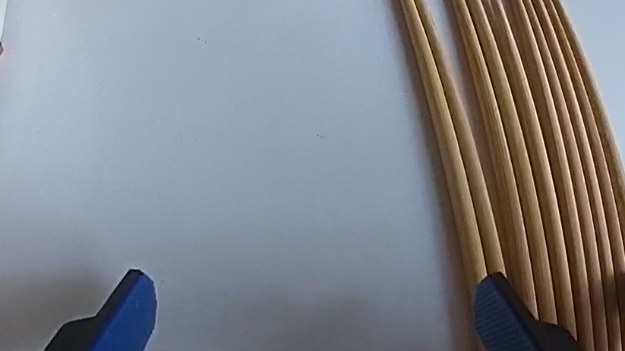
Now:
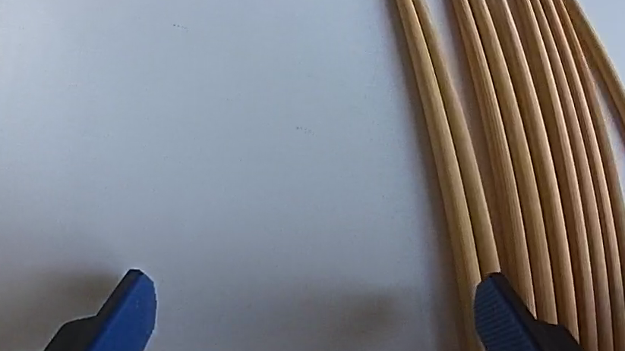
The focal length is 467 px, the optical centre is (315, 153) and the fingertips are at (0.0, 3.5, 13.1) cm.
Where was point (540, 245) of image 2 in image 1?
[539, 245]
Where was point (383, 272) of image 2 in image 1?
[385, 272]
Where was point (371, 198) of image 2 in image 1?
[375, 201]
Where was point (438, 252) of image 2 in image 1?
[445, 252]
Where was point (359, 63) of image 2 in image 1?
[368, 73]
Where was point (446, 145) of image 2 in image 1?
[452, 150]
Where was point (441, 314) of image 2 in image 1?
[451, 308]
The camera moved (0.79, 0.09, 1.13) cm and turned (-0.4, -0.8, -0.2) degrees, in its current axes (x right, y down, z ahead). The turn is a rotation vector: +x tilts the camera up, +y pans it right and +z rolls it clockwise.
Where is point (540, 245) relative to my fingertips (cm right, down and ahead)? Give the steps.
In image 1: (539, 245)
Lens distortion: too large to triangulate
Depth ≈ 13.5 cm
Right of the camera ≈ 7.2 cm
Down from the camera ≈ 3.0 cm
From the fingertips = (right, down, depth) - fingertips = (7.2, 3.0, 13.5) - (0.0, 3.5, 13.1) = (7.2, -0.5, 0.4) cm
Between the fingers? no
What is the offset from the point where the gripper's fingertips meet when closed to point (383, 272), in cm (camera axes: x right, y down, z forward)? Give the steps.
In image 1: (385, 272)
Lens distortion: small
Corrected for the turn = (385, 272) rotated by (0.4, 0.8, 0.2) degrees = (391, 269)
Shift in x = 391 - 383 = 8 px, too small to triangulate
Depth ≈ 13.3 cm
Right of the camera = (x - centre x) × depth / focal length = (383 - 315) × 13.3 / 467 = 1.9 cm
Down from the camera = (y - centre y) × depth / focal length = (272 - 153) × 13.3 / 467 = 3.4 cm
From the fingertips = (right, down, depth) - fingertips = (1.9, 3.4, 13.3) - (0.0, 3.5, 13.1) = (1.9, -0.1, 0.2) cm
Between the fingers? maybe
